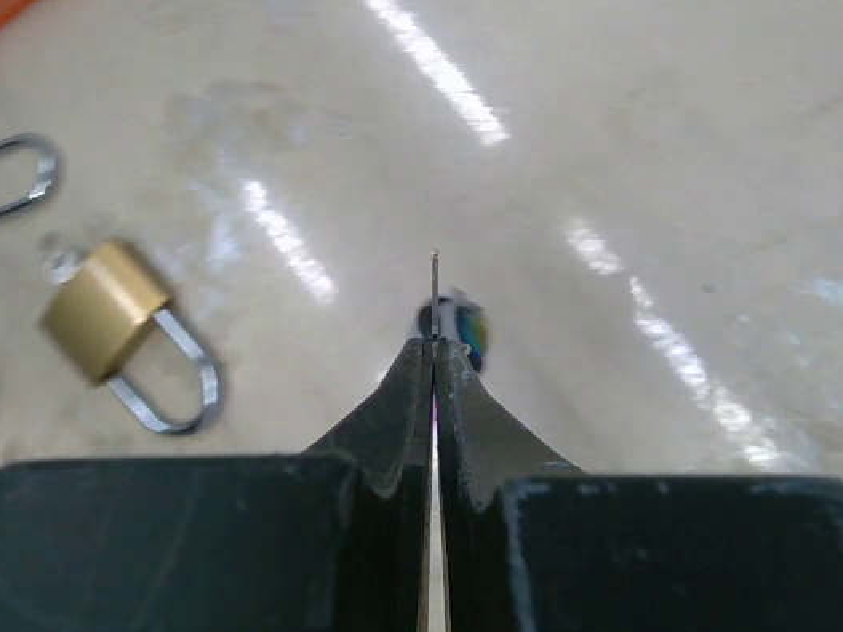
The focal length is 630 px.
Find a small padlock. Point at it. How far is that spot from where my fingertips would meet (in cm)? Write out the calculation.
Where the fingertips would meet: pixel (435, 352), depth ≈ 14.9 cm
Small padlock: pixel (106, 306), depth ≈ 33.1 cm
Forward = object depth − fingertip depth = 33.1 − 14.9 = 18.2 cm
Right of the fingertips ≈ -17.6 cm
Down from the fingertips ≈ -0.2 cm
Total distance = √(forward² + right² + down²) = √(18.2² + (-17.6)² + (-0.2)²) = 25.3 cm
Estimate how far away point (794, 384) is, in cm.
27.0
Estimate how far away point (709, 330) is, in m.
0.279
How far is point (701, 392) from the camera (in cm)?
27.9
